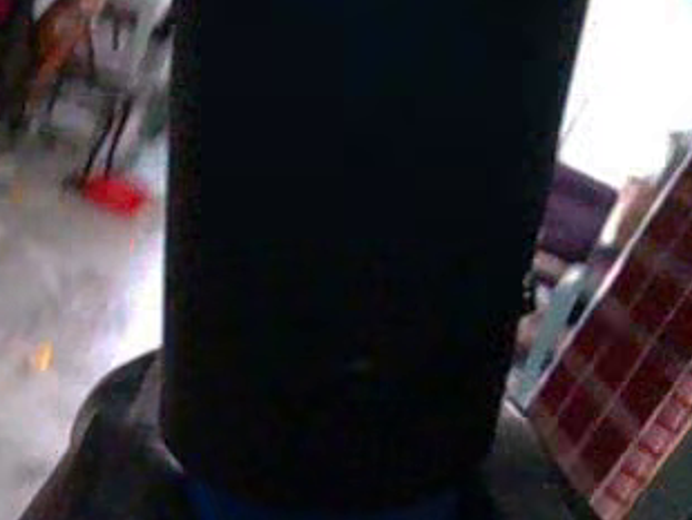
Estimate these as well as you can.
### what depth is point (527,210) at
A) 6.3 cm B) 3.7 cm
A

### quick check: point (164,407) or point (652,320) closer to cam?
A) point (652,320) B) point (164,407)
B

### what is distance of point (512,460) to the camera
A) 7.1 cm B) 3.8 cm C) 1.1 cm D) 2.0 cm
A

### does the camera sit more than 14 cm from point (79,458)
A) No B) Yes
A

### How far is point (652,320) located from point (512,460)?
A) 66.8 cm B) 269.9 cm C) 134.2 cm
A

